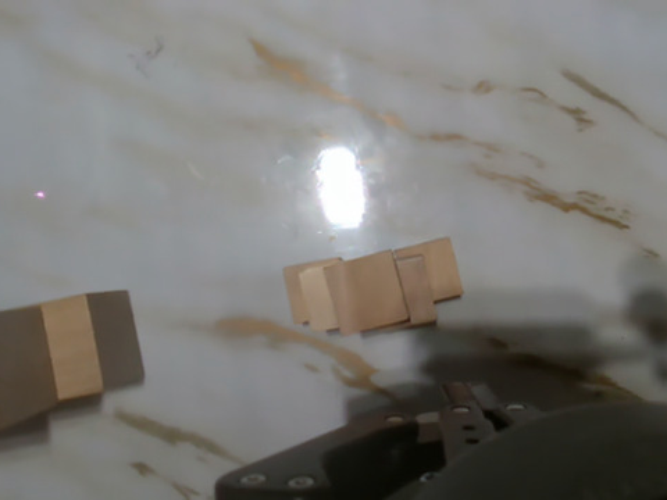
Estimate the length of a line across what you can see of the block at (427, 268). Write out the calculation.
Real size ≈ 3.0 cm
Edges: (421, 243), (436, 301)
Size in the image = √((436 − 421)² + (301 − 243)²) = 60 px
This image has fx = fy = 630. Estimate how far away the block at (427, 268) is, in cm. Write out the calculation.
Depth = focal length × real size / size in the image = 630 × 3.0 / 60 = 31.5 cm
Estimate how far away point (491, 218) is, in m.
0.346
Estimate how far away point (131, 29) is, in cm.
35.1
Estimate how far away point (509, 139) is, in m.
0.345
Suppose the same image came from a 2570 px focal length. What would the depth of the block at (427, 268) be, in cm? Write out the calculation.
Depth = focal length × real size / size in the image = 2570 × 3.0 / 60 = 128.5 cm
